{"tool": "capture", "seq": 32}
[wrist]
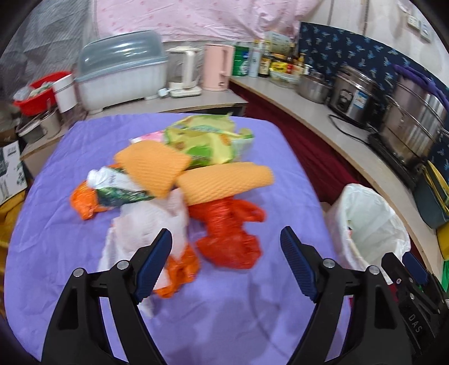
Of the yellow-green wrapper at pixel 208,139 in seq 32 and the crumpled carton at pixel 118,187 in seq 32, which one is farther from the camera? the yellow-green wrapper
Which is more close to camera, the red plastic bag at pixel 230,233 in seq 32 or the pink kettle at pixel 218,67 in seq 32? the red plastic bag
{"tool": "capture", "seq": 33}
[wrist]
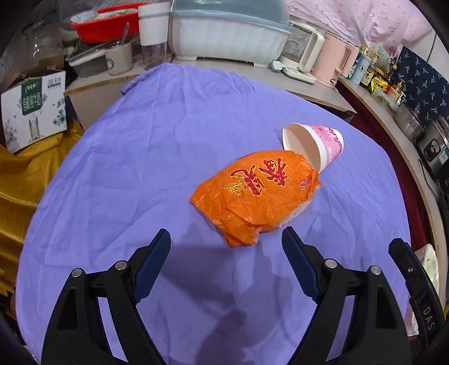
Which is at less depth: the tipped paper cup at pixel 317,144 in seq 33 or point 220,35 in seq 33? the tipped paper cup at pixel 317,144 in seq 33
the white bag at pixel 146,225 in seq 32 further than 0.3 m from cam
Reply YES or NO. NO
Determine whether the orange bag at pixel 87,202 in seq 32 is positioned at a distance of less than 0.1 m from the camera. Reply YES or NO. NO
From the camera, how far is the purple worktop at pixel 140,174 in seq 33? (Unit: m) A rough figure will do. around 0.18 m
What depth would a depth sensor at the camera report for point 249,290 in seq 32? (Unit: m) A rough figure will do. around 0.20 m
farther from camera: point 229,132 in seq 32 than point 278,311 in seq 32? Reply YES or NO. YES
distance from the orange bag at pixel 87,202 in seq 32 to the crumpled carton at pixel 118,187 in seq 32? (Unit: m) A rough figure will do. around 0.07 m
